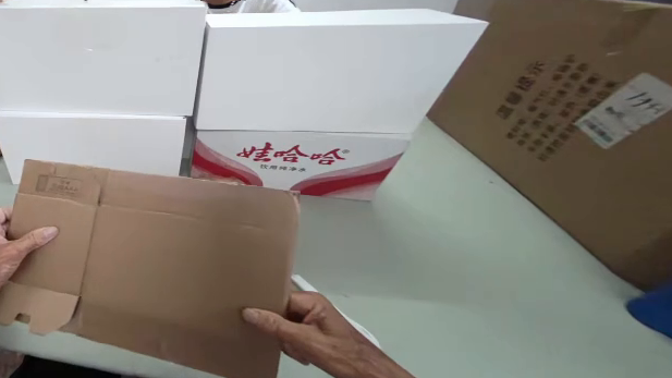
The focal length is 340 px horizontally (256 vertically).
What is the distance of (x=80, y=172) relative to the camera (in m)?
0.33

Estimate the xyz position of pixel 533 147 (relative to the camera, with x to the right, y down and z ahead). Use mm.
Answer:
(324, -118, 954)

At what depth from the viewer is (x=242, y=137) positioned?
2.038ft

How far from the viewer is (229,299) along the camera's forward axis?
378 mm

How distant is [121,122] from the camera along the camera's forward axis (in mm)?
513

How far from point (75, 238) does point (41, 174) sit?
4.23 inches

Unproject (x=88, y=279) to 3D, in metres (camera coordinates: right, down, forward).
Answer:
(-0.241, 0.147, 0.339)

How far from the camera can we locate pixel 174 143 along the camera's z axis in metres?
0.58

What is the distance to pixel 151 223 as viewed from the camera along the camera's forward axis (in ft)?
1.16

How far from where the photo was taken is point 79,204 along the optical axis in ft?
1.08

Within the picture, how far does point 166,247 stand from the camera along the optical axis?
0.36 m

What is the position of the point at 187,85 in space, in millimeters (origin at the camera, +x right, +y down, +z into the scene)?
(-189, -202, 498)

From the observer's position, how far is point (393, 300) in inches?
26.94
